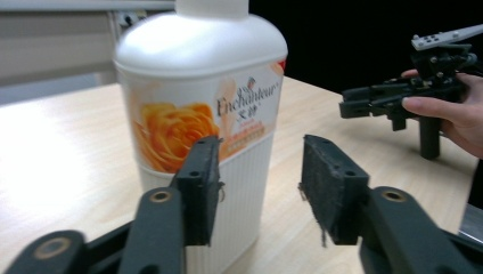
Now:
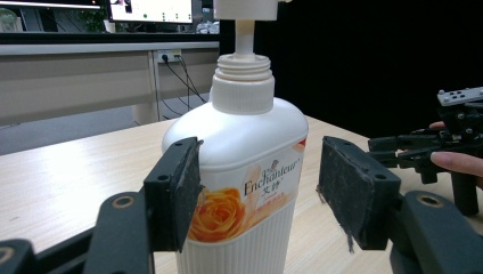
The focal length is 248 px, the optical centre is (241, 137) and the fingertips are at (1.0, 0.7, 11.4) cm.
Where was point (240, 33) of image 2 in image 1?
out of view
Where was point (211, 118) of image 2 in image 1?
[177, 25]
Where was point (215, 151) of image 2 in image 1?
[181, 56]
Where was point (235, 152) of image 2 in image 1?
[204, 58]
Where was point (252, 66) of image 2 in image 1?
out of view
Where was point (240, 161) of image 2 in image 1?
[211, 69]
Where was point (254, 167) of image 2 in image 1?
[228, 81]
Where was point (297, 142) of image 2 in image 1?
[276, 61]
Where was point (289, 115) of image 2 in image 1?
[267, 29]
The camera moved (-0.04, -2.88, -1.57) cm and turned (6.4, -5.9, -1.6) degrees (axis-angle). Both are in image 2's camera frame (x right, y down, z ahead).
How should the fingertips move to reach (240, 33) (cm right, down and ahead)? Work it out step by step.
Same point in image 1: out of view, so can't triangulate
Depth by eye ≈ 12.5 cm
Right of the camera = (x - centre x) × depth / focal length = (240 - 241) × 12.5 / 248 = -0.1 cm
Down from the camera = (y - centre y) × depth / focal length = (33 - 137) × 12.5 / 248 = -5.2 cm
Offset = (right, down, depth) - fingertips = (-0.1, -5.2, 12.5) - (1.0, 0.7, 11.4) = (-1.1, -5.9, 1.1) cm
Between the fingers? no
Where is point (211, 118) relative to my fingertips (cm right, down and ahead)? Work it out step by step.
Same point in image 1: (177, 25)
Lens distortion: small
Without the rotation = (177, 25) rotated by (-6.4, 5.9, 1.6) degrees = (208, 57)
Parallax in y = 57 - 118 = -61 px
Pixels from centre = 57 - 137 = -80 px
Depth = (focal length × move down - pixels from centre × move ahead) / parallax = (248 × (-2.88) - (-80) × (-1.57)) / (-61) = (-714.24 - 125.6) / (-61) = -839.84 / (-61) = 13.8 cm
Right of the camera = (x - centre x) × depth / focal length = (211 - 241) × 13.8 / 248 = -1.7 cm
Down from the camera = (y - centre y) × depth / focal length = (118 - 137) × 13.8 / 248 = -1.1 cm
Offset = (right, down, depth) - fingertips = (-1.7, -1.1, 13.8) - (1.0, 0.7, 11.4) = (-2.7, -1.8, 2.4) cm
Between the fingers? no
